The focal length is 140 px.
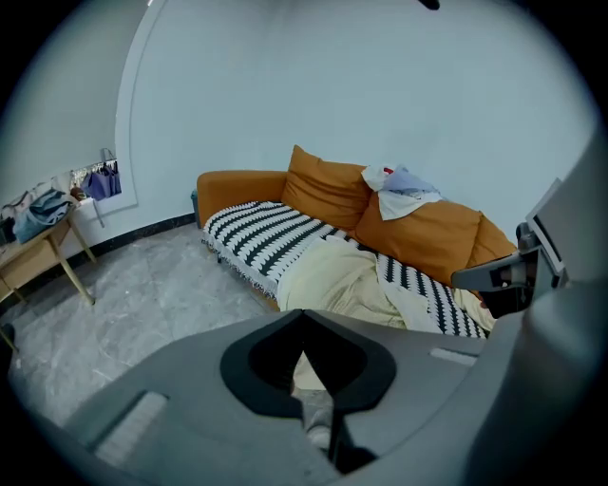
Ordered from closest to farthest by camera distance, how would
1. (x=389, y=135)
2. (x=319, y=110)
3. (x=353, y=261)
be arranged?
1. (x=353, y=261)
2. (x=389, y=135)
3. (x=319, y=110)

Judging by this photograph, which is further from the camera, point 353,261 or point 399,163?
point 399,163

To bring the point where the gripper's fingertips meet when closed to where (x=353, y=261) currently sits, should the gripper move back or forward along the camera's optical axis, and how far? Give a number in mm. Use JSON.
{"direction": "forward", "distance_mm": 286}

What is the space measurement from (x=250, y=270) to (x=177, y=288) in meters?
0.543

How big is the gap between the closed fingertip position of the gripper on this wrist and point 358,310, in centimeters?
22.7

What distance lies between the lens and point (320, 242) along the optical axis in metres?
0.482

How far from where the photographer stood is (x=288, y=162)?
3.345 ft

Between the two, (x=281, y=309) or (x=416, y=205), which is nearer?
(x=281, y=309)

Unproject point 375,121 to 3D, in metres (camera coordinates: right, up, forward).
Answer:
(0.408, 0.653, 0.608)

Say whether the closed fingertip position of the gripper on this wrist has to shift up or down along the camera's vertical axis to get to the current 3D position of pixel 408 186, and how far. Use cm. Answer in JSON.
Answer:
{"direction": "up", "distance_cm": 23.8}

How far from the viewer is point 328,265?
37.5 centimetres

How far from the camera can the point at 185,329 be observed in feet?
1.447

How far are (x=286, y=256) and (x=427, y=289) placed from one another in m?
0.496

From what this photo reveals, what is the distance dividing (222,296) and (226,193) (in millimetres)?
491

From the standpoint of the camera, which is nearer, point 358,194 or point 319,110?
point 358,194

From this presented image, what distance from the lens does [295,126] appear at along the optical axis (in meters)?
0.881

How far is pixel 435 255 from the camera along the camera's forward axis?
0.428 m

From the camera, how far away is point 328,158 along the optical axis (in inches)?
33.32

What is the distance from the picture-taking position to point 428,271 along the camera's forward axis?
0.457 metres

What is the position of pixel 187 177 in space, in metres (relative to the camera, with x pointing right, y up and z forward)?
(-0.887, 0.481, 0.889)

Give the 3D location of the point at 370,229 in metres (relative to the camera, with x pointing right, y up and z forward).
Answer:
(0.267, 0.038, 0.532)

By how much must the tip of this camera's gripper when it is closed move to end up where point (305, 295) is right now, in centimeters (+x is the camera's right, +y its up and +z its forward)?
(0.0, -8.3, 22.0)

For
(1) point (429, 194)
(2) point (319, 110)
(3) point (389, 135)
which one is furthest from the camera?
(2) point (319, 110)

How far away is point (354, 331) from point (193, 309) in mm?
748

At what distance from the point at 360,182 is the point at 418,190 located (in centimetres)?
23.3

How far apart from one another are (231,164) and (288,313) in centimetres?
142.7

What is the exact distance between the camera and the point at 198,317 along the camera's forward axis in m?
0.503
